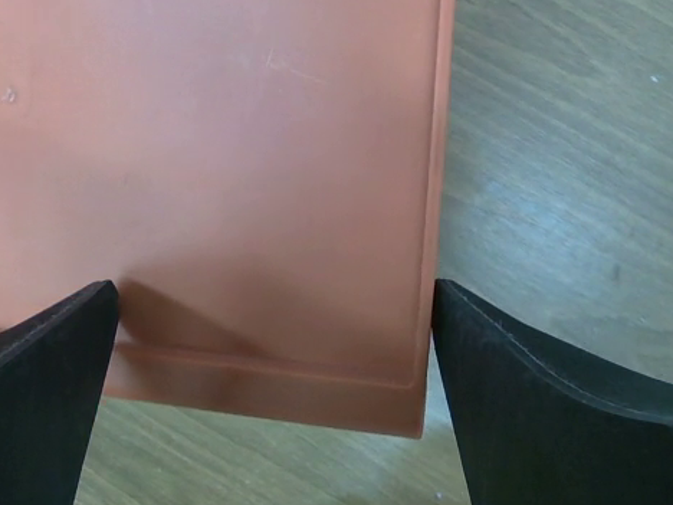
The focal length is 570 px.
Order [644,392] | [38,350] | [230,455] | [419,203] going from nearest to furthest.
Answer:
[644,392] < [38,350] < [419,203] < [230,455]

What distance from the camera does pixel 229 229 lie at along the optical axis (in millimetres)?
144

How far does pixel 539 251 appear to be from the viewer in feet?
0.903

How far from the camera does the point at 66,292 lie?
150 millimetres

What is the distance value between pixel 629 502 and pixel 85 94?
14.4cm

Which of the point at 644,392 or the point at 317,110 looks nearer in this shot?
the point at 644,392

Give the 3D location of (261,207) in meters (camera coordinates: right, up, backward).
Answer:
(-0.019, 0.011, -0.143)

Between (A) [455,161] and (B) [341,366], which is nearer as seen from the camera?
(B) [341,366]

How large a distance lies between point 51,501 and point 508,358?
90mm

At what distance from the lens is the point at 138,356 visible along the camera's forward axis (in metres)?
0.148

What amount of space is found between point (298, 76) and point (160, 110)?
0.037 meters

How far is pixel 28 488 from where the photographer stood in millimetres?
98

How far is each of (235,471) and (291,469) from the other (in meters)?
0.032

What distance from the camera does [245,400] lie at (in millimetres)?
147

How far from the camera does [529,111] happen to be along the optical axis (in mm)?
264

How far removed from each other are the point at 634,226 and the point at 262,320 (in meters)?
0.201

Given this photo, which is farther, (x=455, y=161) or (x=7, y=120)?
(x=455, y=161)

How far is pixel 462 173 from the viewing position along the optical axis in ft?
0.894

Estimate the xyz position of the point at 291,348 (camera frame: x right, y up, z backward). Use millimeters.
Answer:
(-12, -24, -145)

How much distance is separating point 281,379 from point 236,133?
0.210 feet

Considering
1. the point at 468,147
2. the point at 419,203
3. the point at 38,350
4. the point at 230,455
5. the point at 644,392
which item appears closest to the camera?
the point at 644,392

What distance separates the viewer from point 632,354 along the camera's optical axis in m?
0.279

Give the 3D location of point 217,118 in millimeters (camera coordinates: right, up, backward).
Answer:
(-31, 34, -142)
